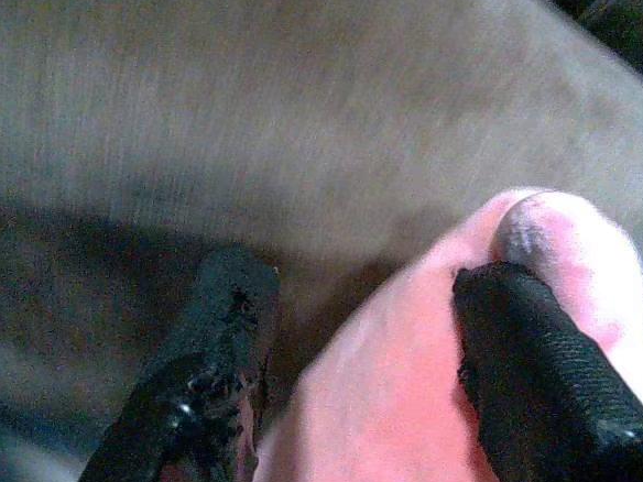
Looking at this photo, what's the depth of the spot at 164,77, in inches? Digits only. 5.2
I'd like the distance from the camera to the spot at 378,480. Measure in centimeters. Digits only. 9.8
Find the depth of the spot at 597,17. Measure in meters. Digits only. 0.302
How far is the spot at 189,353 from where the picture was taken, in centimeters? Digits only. 6.4
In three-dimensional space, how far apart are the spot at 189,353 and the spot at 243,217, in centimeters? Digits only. 8.9
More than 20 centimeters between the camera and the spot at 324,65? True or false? False
